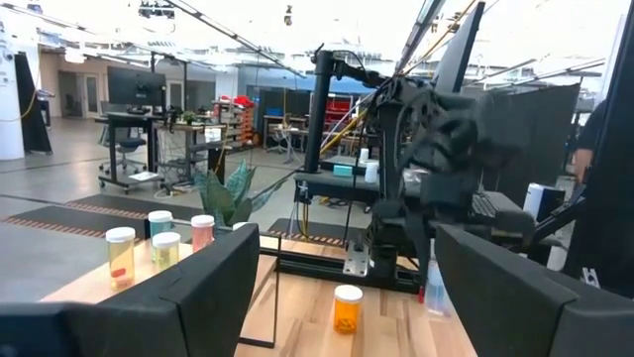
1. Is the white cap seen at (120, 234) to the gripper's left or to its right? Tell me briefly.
Left, judging by the image.
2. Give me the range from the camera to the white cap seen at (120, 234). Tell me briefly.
33.8cm.
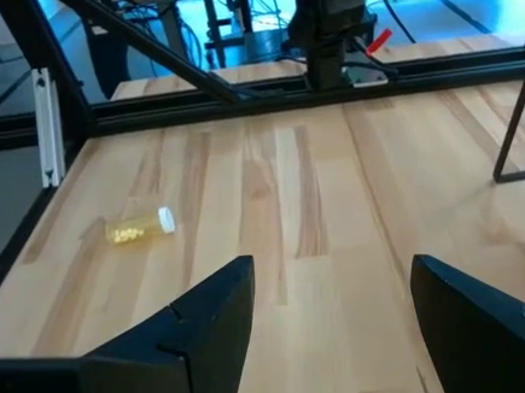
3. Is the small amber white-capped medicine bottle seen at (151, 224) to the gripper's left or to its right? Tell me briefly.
Left, judging by the image.
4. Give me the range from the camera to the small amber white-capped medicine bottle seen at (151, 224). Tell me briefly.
39.7cm.
